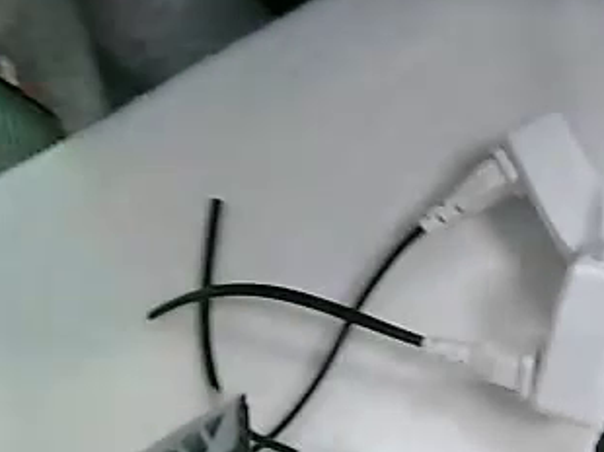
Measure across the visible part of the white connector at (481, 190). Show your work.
Physical size ≈ 3.7 cm
Edge pixels: (428, 231), (513, 167)
Size in pixels = √((513 − 428)² + (231 − 167)²) = 106 px
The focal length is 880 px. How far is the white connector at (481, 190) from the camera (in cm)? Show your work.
Distance from the camera = focal length × physical size ÷ size in pixels = 880 × 3.7 ÷ 106 = 30.7 cm
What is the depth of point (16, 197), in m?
0.389
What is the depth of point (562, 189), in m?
0.286
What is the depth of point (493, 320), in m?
0.299
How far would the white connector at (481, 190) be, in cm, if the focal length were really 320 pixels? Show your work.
Distance from the camera = focal length × physical size ÷ size in pixels = 320 × 3.7 ÷ 106 = 11.2 cm
